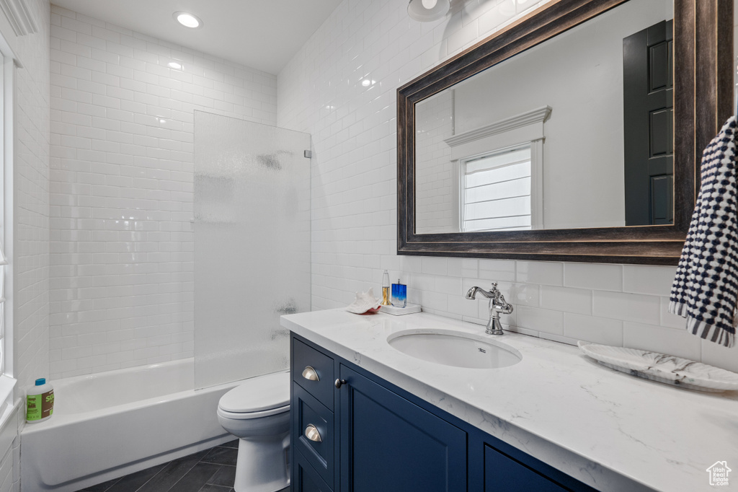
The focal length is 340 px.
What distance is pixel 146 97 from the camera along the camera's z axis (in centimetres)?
259

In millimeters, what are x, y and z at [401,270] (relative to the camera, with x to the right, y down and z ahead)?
(166, 128, 1756)

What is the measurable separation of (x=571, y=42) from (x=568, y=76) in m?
0.10

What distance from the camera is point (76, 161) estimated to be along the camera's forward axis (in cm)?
236

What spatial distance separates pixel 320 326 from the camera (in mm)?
1346

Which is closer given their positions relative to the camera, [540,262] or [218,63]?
[540,262]

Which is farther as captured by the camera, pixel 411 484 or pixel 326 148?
pixel 326 148

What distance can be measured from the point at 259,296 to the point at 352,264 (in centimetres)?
71

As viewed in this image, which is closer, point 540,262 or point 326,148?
point 540,262

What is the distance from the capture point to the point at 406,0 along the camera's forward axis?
173 cm

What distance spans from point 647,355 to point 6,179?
2.49 metres

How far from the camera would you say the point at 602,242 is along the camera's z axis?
0.98 metres

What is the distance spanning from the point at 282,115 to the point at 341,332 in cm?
247

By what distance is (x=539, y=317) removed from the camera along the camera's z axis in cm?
114

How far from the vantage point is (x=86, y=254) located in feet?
7.83

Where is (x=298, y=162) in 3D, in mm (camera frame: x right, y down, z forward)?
(-523, -619, 2527)

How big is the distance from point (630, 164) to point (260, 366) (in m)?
2.27

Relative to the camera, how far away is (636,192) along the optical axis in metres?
0.93

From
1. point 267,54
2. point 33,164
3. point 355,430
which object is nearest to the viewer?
point 355,430

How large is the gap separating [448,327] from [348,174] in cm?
123

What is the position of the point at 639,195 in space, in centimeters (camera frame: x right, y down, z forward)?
(73, -14, 92)

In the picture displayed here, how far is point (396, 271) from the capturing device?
1.79 m

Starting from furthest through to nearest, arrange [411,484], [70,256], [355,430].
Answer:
1. [70,256]
2. [355,430]
3. [411,484]
